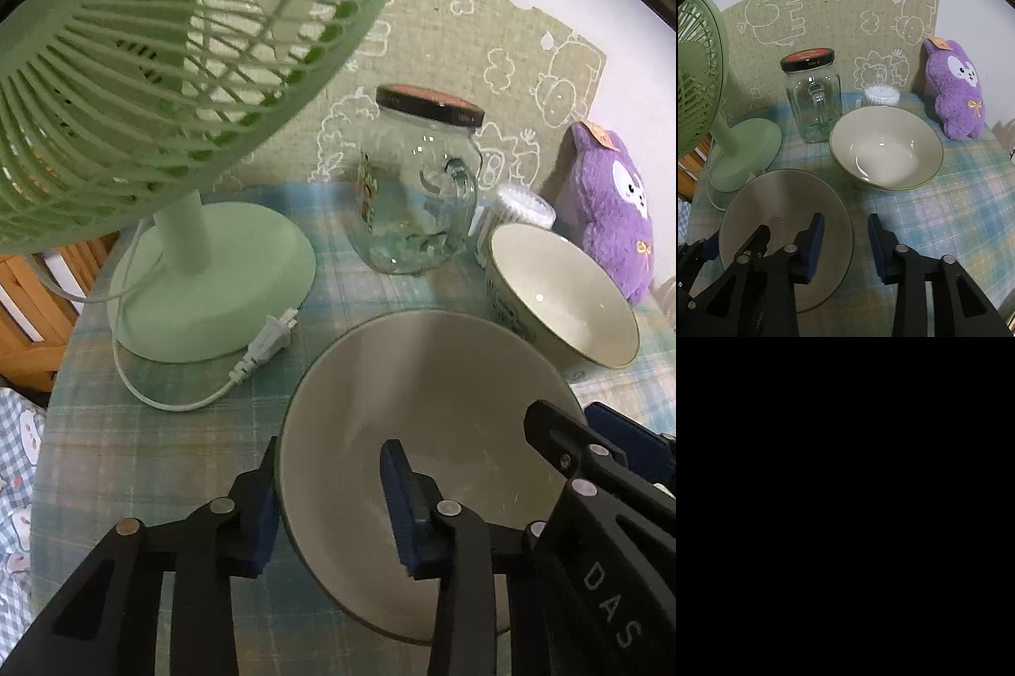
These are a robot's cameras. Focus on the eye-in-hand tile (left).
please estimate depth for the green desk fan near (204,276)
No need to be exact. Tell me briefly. The green desk fan near (204,276) appears at a camera distance of 21 centimeters.
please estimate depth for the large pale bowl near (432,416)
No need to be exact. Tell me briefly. The large pale bowl near (432,416) appears at a camera distance of 14 centimeters.
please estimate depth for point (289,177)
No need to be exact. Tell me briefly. Point (289,177) appears at a camera distance of 30 centimeters.
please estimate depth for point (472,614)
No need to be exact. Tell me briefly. Point (472,614) appears at a camera distance of 4 centimeters.
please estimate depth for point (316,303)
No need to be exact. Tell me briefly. Point (316,303) appears at a camera distance of 22 centimeters.
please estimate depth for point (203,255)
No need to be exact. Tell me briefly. Point (203,255) appears at a camera distance of 21 centimeters.
